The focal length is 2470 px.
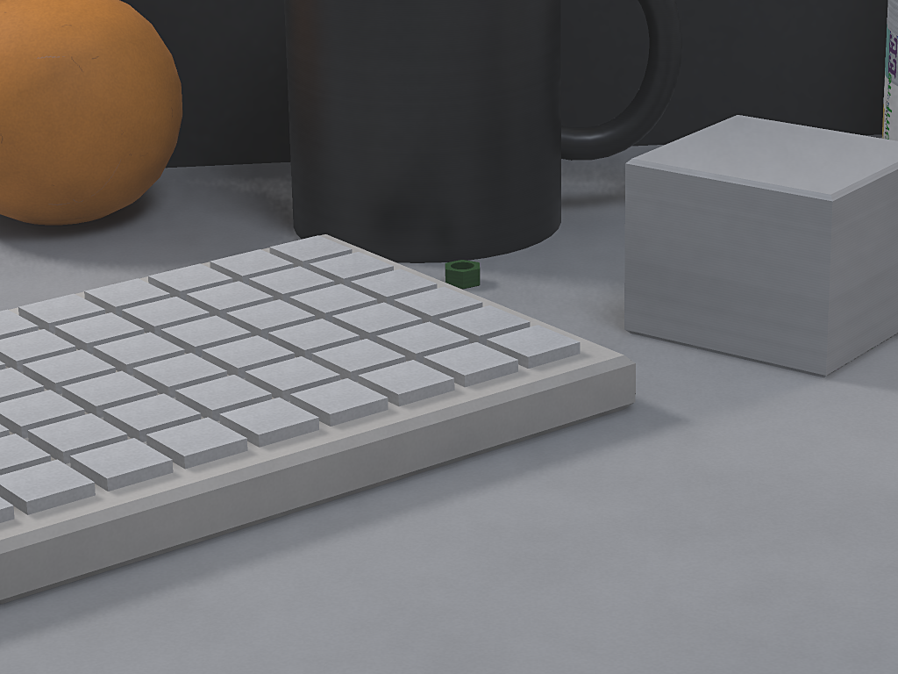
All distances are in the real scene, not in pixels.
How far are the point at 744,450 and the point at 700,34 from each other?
0.27m

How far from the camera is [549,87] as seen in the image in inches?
28.00

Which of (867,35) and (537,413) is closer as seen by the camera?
(537,413)

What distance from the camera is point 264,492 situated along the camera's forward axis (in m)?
0.53

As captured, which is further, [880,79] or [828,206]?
[880,79]

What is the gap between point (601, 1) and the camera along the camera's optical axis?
80.1 centimetres

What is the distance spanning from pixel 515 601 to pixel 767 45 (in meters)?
0.36

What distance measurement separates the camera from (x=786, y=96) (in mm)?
818

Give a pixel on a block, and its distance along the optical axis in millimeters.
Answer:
(765, 243), 612 millimeters

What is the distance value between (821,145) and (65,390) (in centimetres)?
20.8

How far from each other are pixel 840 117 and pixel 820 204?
23.1 cm

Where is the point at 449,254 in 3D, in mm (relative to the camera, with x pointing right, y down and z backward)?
(0, -24, -705)

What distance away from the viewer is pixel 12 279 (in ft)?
2.29

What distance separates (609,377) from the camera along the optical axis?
0.59m

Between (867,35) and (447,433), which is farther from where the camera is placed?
(867,35)

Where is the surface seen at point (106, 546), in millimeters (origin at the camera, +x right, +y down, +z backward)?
(-71, 43, -512)

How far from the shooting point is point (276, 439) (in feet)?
1.78

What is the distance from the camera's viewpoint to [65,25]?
0.71m
